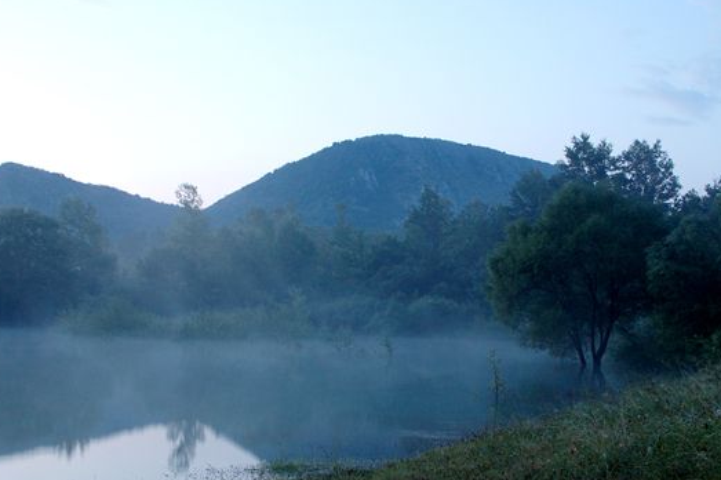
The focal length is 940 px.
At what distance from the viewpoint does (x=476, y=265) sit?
64622 mm

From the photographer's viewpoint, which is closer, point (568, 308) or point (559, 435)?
point (559, 435)

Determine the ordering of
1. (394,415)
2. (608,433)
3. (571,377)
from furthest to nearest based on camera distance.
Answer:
1. (571,377)
2. (394,415)
3. (608,433)

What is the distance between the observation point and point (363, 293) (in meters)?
65.6

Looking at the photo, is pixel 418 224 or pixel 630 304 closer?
pixel 630 304

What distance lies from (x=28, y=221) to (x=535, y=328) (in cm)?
4080

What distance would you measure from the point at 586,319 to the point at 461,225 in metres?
34.7

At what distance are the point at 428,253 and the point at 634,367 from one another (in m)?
34.5

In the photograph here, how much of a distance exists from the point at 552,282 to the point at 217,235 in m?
39.7

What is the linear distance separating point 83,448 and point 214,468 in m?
4.36

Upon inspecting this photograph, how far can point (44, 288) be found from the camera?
63123 mm

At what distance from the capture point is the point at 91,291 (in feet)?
214

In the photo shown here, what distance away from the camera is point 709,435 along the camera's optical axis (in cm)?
792

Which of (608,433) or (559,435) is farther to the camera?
(559,435)

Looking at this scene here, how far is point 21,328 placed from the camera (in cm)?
6180

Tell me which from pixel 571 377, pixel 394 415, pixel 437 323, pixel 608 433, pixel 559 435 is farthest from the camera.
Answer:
pixel 437 323

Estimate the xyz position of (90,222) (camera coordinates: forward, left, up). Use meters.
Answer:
(75.91, 21.93, 1.40)

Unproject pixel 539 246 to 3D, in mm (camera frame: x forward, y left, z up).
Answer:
(33896, -6402, -225)

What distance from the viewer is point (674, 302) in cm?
2756

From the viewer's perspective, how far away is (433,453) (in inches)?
568

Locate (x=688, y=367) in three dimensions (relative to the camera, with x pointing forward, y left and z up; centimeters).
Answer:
(2328, -803, -313)

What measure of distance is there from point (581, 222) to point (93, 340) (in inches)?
1276

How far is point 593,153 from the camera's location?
229 ft
